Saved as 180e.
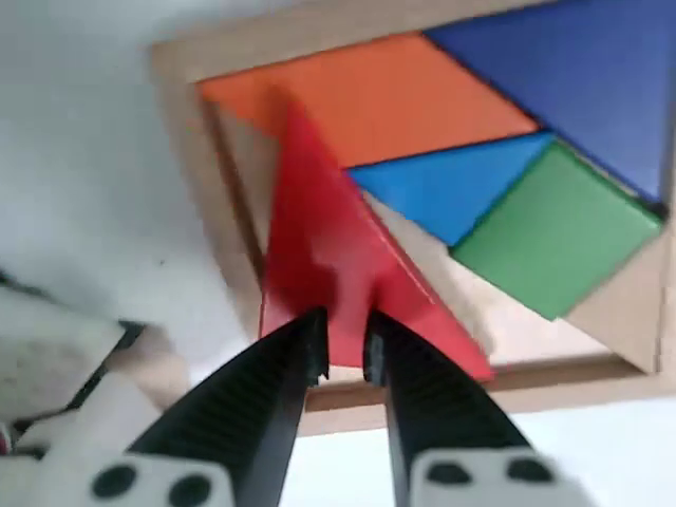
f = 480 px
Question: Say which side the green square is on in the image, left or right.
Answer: Right.

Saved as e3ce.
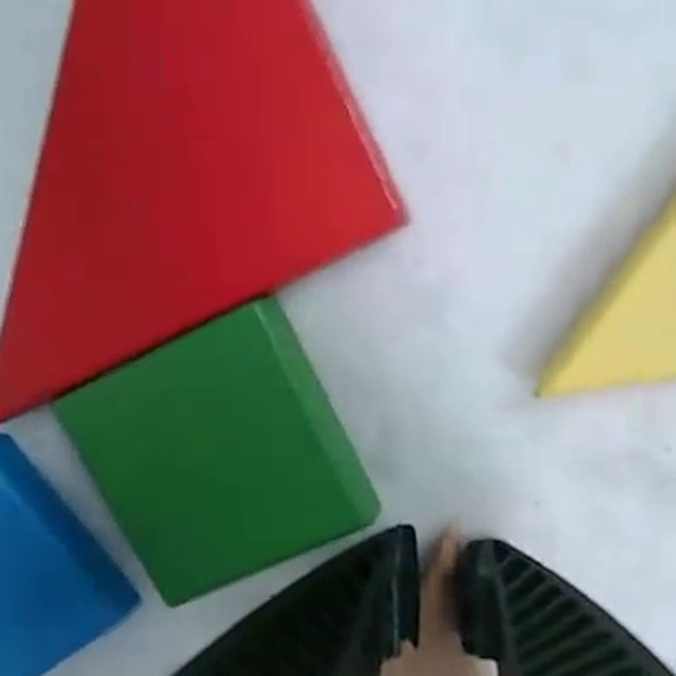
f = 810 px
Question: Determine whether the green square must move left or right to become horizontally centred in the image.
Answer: Right.

